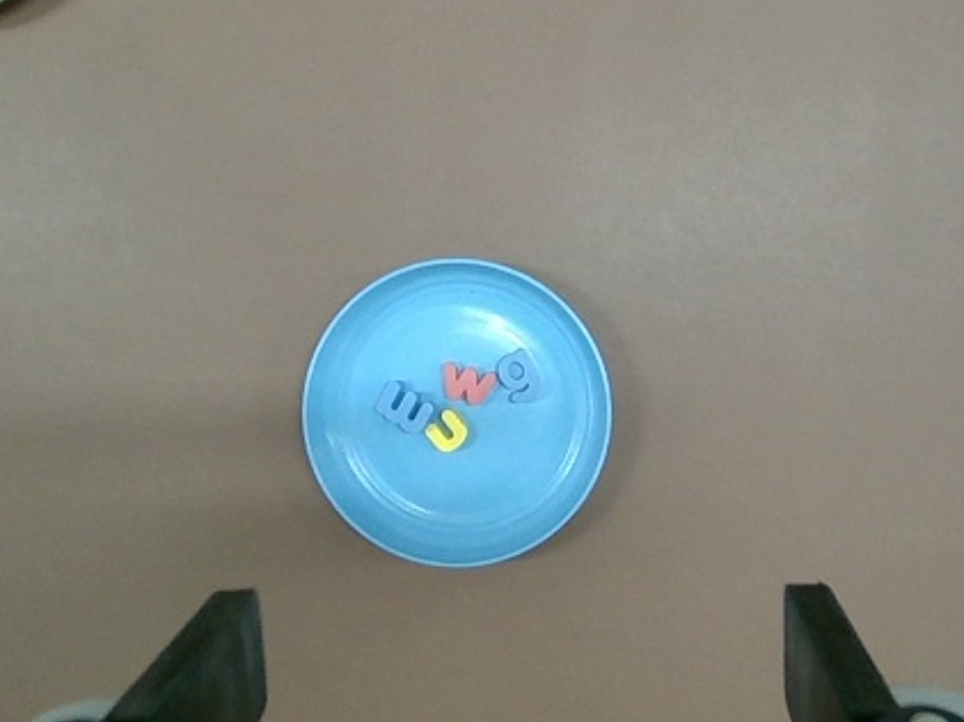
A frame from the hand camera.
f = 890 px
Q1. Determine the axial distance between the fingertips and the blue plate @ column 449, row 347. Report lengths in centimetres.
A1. 41.8cm

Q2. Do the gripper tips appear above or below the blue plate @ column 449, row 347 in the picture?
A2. below

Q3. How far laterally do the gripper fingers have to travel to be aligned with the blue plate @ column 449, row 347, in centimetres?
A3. 7.4cm left

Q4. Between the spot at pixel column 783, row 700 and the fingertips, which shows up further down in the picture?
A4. the spot at pixel column 783, row 700

